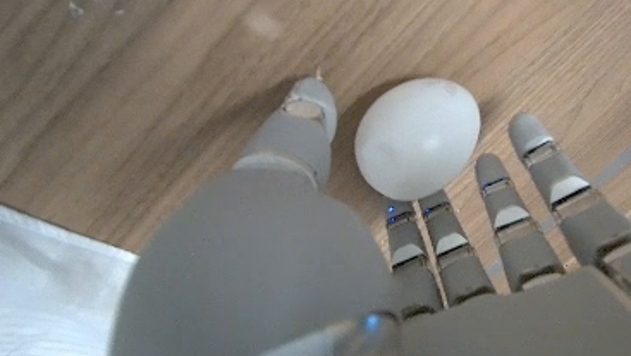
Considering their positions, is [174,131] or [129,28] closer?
[129,28]

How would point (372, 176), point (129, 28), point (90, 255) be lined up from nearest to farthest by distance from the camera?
point (129, 28)
point (372, 176)
point (90, 255)

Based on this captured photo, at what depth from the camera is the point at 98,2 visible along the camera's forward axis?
0.406ft

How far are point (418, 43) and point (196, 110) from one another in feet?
0.291

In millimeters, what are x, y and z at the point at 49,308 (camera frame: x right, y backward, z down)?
(-105, -180, 50)

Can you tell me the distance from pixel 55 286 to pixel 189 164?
0.071 m

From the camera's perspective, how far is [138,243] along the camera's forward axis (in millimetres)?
176

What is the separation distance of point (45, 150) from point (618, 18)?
0.830 feet

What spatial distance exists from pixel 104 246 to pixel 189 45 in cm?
8.5

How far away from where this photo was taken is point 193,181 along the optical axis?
0.166m

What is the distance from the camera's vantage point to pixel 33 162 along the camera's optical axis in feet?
0.477

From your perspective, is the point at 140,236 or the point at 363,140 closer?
the point at 363,140

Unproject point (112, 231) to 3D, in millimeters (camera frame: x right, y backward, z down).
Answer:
(-77, -169, 20)

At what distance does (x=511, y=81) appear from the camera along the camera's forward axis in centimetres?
18.1

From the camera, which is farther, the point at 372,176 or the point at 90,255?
the point at 90,255

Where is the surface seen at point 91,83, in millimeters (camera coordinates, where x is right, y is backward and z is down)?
(-66, -135, -26)

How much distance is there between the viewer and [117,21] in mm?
127

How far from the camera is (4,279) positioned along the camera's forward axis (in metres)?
0.166

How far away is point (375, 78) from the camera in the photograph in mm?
159

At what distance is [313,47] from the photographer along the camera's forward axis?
5.73 inches

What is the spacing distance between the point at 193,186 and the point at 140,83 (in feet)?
0.139

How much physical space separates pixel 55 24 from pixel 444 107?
12.0 centimetres

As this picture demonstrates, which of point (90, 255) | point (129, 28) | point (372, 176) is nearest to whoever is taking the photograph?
point (129, 28)
